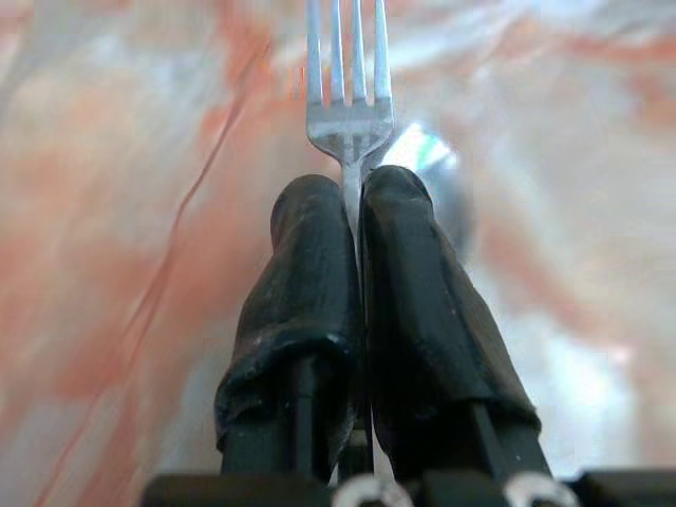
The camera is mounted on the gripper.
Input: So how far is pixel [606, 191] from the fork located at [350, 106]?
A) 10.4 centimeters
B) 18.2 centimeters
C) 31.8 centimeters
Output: A) 10.4 centimeters
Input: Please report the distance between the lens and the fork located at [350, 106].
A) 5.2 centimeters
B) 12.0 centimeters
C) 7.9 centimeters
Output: B) 12.0 centimeters
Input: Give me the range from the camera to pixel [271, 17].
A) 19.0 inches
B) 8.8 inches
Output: B) 8.8 inches
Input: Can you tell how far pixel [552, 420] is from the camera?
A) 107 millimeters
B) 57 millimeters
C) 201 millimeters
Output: A) 107 millimeters
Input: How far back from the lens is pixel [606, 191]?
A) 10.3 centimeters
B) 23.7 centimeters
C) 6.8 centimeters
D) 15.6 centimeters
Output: D) 15.6 centimeters
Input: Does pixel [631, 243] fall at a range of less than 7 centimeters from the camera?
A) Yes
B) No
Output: B) No
